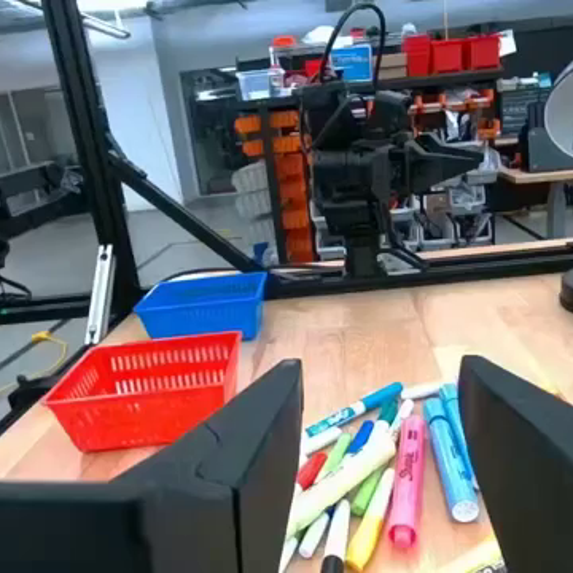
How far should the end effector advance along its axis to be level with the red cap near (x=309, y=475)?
About 7.9 inches
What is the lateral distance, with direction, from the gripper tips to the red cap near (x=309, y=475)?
0.9 inches left
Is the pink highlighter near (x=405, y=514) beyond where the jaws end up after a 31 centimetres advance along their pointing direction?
No
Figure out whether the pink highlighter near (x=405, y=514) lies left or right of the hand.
Right
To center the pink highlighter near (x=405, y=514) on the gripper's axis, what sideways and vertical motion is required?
1.4 inches right; 7.2 inches down
